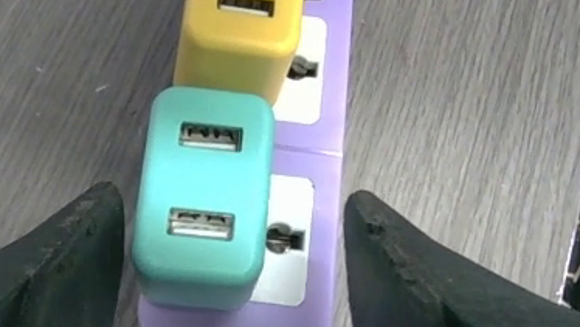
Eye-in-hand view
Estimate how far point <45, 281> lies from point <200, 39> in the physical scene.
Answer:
About 6.5 centimeters.
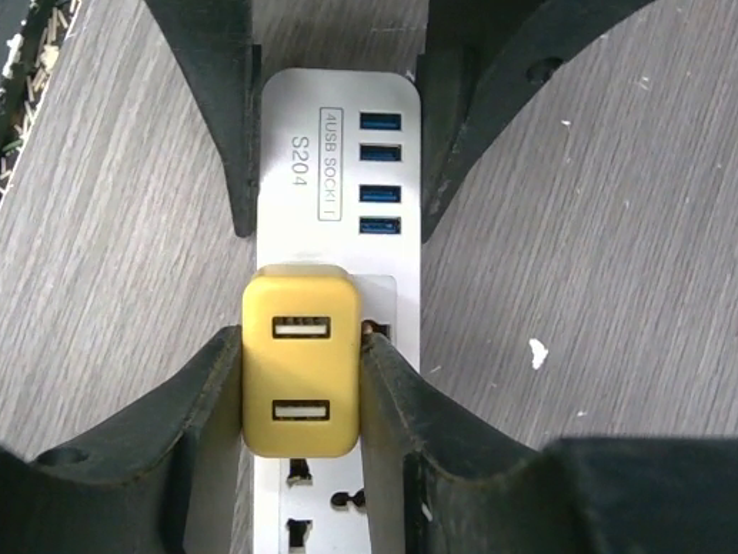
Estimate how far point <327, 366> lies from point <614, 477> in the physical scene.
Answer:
About 10.0 centimeters.
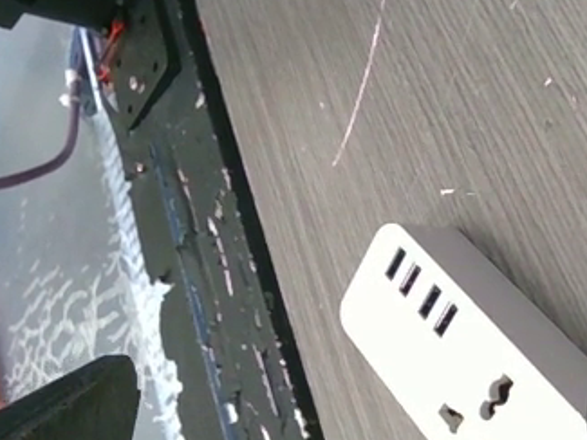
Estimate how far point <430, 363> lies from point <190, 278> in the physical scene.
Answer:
About 22.4 centimeters.
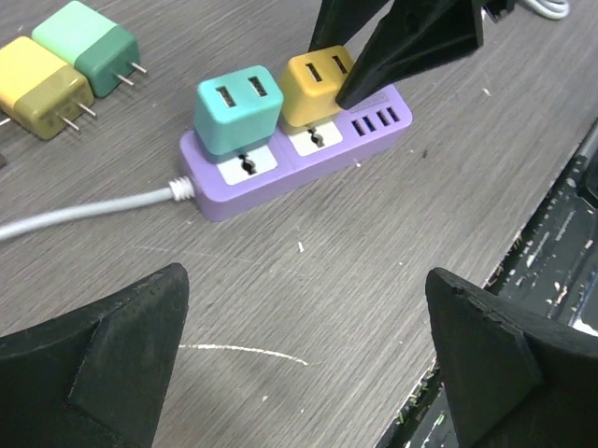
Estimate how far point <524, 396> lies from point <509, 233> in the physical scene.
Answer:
About 26.4 centimeters.
